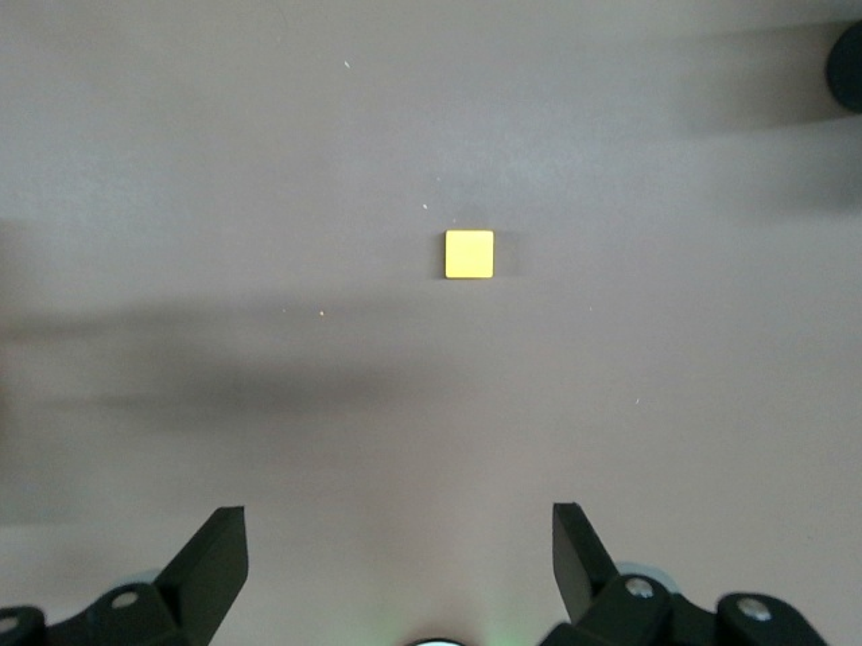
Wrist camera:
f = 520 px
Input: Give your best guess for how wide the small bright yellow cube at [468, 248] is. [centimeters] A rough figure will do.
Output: 5 centimetres.
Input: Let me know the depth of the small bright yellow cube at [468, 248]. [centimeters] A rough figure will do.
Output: 55 centimetres.
